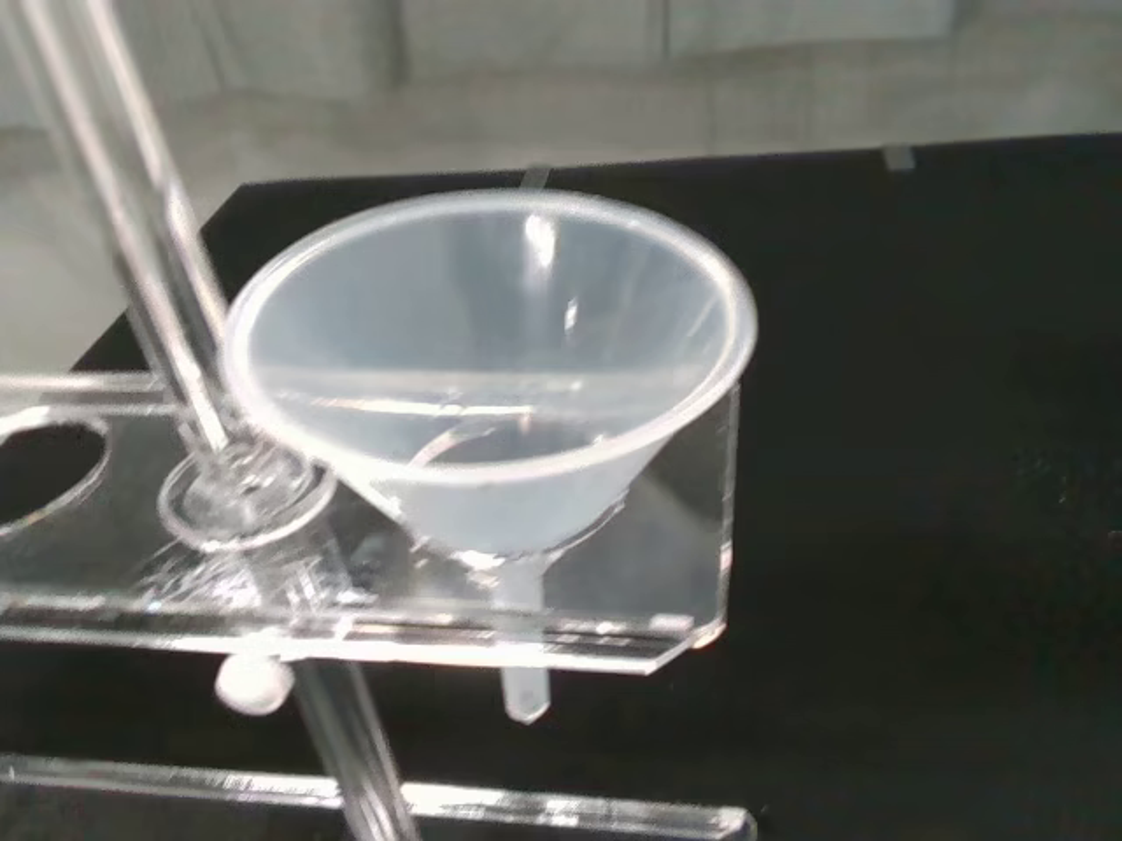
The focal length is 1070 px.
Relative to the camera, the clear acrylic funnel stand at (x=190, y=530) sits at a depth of 20.9cm.
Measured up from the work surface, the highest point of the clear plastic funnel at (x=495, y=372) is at 22.6cm.
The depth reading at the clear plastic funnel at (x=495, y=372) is 23.3cm.
